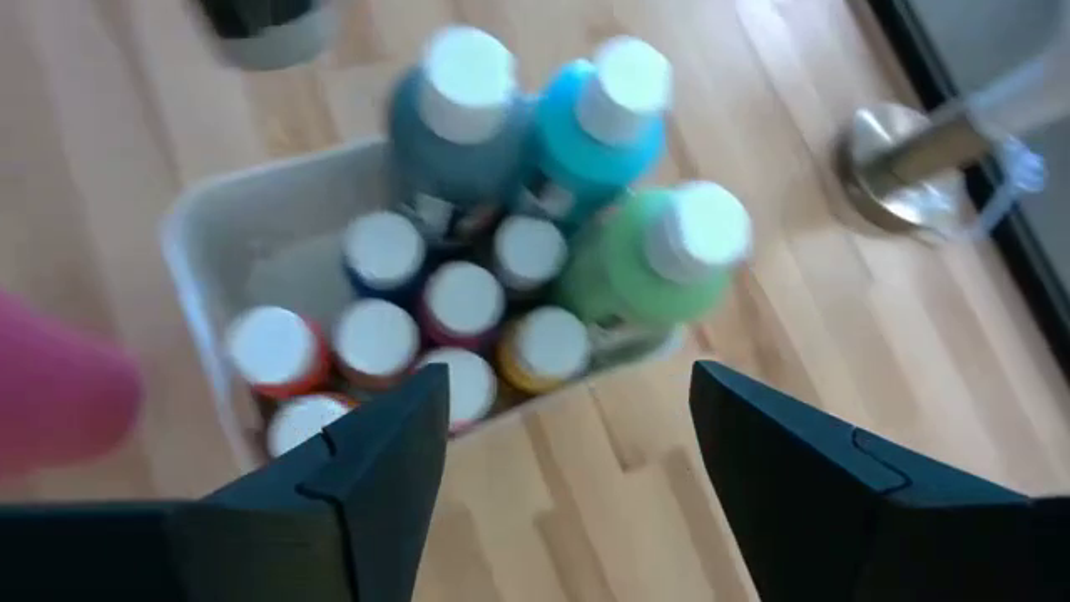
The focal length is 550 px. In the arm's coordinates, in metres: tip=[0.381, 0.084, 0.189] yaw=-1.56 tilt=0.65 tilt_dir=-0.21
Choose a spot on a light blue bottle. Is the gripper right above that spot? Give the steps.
Light blue bottle: pixel (607, 97)
Going straight down, the gripper lands at: (503, 422)
Error right in the image ≈ 0.019 m
Error up in the image ≈ 0.095 m
Image right, in the arm's axes = (cos(yaw), sin(yaw)) = (cos(-1.56), sin(-1.56)) = (0.011, -1.000)
Image up, in the arm's axes = (-sin(yaw), cos(yaw)) = (1.000, 0.011)
Move = error right · image right + error up · image up = 0.019 · (0.011, -1.000) + 0.095 · (1.000, 0.011) = (0.095, -0.018) m
New position = tip + move = (0.381, 0.084) + (0.095, -0.018) = (0.476, 0.066) m
Length of the move = √(0.095² + (-0.018)²) = 0.097 m
Lined up (within 0.02 m)? 0.097 ≥ 0.02, so no
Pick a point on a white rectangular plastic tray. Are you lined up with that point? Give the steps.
White rectangular plastic tray: pixel (254, 224)
Going straight down, the gripper lands at: (503, 422)
Error right in the image ≈ -0.120 m
Error up in the image ≈ 0.090 m
Image right, in the arm's axes = (cos(yaw), sin(yaw)) = (cos(-1.56), sin(-1.56)) = (0.011, -1.000)
Image up, in the arm's axes = (-sin(yaw), cos(yaw)) = (1.000, 0.011)
Move = error right · image right + error up · image up = -0.120 · (0.011, -1.000) + 0.090 · (1.000, 0.011) = (0.089, 0.121) m
New position = tip + move = (0.381, 0.084) + (0.089, 0.121) = (0.470, 0.205) m
Length of the move = √(0.089² + 0.121²) = 0.150 m
Lined up (within 0.02 m)? 0.150 ≥ 0.02, so no
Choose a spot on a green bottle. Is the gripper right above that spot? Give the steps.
Green bottle: pixel (662, 244)
Going straight down, the gripper lands at: (503, 422)
Error right in the image ≈ 0.039 m
Error up in the image ≈ 0.051 m
Image right, in the arm's axes = (cos(yaw), sin(yaw)) = (cos(-1.56), sin(-1.56)) = (0.011, -1.000)
Image up, in the arm's axes = (-sin(yaw), cos(yaw)) = (1.000, 0.011)
Move = error right · image right + error up · image up = 0.039 · (0.011, -1.000) + 0.051 · (1.000, 0.011) = (0.051, -0.038) m
New position = tip + move = (0.381, 0.084) + (0.051, -0.038) = (0.432, 0.046) m
Length of the move = √(0.051² + (-0.038)²) = 0.064 m
Lined up (within 0.02 m)? 0.064 ≥ 0.02, so no
